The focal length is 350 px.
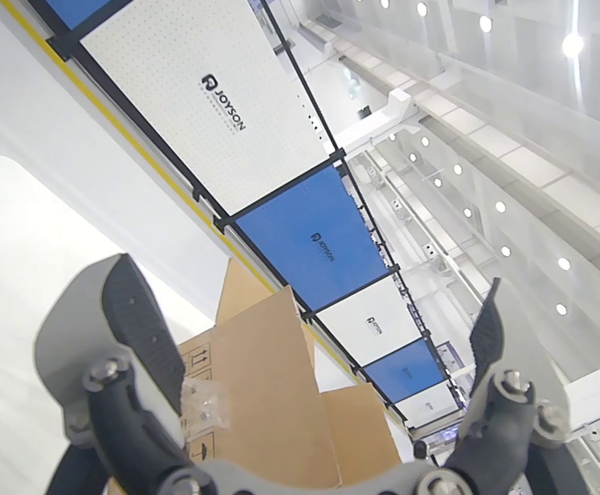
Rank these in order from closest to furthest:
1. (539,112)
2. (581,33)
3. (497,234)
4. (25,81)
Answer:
(25,81)
(581,33)
(539,112)
(497,234)

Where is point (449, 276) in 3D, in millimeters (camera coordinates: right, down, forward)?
(4493, 866, 10245)

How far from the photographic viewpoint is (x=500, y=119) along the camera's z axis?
945.4 centimetres

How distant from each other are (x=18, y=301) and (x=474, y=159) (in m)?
11.406

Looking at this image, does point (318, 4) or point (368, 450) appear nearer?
point (368, 450)

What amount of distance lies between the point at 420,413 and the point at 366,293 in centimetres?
368.7

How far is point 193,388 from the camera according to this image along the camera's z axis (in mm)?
406

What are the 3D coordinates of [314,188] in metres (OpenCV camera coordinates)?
(0.122, -0.479, 2.871)

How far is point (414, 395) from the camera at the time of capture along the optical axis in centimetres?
546.7

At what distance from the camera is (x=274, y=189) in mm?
2805

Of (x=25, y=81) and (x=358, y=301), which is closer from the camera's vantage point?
(x=25, y=81)

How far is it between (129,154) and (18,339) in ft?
6.636

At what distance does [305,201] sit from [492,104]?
9041 millimetres

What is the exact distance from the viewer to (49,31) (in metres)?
1.968

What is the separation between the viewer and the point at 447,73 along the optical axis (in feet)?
33.515

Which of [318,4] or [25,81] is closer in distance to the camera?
[25,81]

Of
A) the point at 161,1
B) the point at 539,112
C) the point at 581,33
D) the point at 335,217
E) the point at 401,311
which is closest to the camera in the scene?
the point at 161,1

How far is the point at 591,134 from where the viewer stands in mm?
7246

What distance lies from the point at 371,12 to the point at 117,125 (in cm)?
1224.1

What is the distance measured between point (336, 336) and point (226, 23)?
3.226 metres

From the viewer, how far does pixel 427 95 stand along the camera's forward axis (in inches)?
434.17

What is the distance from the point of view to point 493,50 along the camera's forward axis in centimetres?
856.7

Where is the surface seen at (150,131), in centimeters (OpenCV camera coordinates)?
(-99.5, -77.8, 236.9)
